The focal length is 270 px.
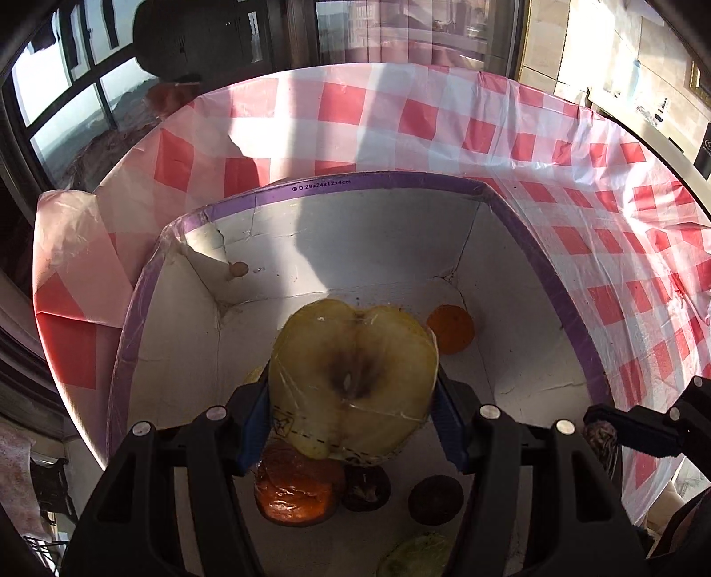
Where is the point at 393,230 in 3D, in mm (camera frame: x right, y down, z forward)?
(32, -50, 216)

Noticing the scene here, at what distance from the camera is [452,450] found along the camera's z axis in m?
0.073

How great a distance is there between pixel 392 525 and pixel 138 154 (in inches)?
13.86

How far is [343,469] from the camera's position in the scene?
0.150 m

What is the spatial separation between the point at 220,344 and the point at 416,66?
1.324 ft

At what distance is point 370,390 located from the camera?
0.289 ft

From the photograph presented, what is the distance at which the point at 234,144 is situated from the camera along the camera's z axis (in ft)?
0.906

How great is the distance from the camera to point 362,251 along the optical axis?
0.232 metres

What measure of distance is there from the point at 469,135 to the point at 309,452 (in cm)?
44.7

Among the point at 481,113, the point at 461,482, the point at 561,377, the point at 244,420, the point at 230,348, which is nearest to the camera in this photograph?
the point at 244,420

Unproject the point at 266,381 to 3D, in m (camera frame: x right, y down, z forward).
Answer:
(-0.033, 0.033, 0.094)

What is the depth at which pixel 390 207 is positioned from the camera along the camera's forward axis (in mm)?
198

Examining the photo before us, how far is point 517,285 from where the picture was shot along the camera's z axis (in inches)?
6.58

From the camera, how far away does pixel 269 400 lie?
0.090 meters

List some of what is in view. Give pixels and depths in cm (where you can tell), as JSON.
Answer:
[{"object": "wrapped orange-red fruit", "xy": [295, 493], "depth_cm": 12.4}, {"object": "dark chair", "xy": [195, 40]}, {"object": "plastic-wrapped half apple", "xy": [353, 377], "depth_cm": 8.9}]

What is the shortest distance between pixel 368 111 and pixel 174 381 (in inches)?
14.47

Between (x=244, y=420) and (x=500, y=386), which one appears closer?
(x=244, y=420)

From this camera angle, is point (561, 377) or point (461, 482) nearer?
point (561, 377)
